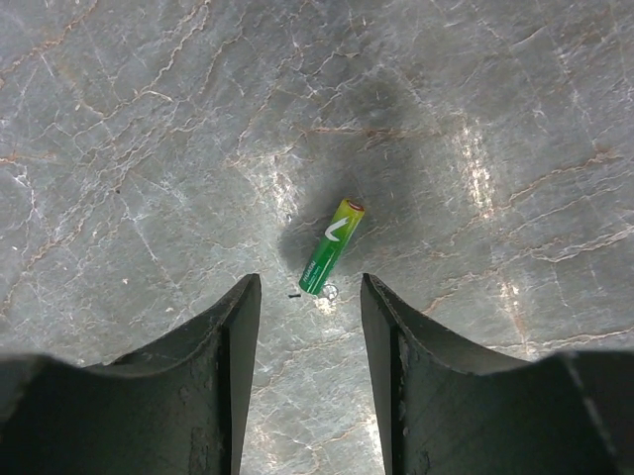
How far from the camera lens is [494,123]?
141 millimetres

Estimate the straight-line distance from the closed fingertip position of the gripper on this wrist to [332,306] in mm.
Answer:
32

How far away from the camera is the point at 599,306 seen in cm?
15.5

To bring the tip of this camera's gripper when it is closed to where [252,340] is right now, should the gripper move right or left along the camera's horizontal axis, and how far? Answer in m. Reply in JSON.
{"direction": "left", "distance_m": 0.019}

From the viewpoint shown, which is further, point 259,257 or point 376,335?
point 259,257

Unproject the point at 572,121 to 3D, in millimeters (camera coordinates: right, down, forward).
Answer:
(91, -41, 136)

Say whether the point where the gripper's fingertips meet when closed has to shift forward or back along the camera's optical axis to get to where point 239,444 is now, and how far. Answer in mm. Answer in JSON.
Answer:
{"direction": "back", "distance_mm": 41}

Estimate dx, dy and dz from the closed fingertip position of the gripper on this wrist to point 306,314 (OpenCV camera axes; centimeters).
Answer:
(-0.2, 1.7, 3.1)

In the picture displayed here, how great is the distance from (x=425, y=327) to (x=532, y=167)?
87mm

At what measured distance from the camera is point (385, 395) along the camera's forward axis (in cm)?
10.4

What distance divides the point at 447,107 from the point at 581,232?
71mm

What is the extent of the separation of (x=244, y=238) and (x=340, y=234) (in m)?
0.046

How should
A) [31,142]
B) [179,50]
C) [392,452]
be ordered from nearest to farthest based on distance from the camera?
[392,452]
[179,50]
[31,142]

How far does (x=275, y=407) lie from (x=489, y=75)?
18.0 cm

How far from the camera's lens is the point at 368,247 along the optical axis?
0.540 feet

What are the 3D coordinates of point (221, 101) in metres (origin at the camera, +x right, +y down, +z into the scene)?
(-0.038, -0.055, 0.156)

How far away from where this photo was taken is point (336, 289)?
17.3cm

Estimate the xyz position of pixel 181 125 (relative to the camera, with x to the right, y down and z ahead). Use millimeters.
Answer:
(-56, -47, 162)

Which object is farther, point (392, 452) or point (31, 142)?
point (31, 142)

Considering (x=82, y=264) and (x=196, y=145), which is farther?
(x=82, y=264)

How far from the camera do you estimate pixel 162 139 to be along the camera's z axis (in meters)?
0.165

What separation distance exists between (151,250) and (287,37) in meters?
0.114

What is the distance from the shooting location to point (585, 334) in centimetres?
16.0

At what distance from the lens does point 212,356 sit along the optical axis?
0.265ft

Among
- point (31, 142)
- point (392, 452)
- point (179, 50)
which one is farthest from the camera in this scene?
point (31, 142)

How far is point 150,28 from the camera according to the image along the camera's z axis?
0.497ft

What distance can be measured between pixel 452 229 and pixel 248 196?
0.086 m
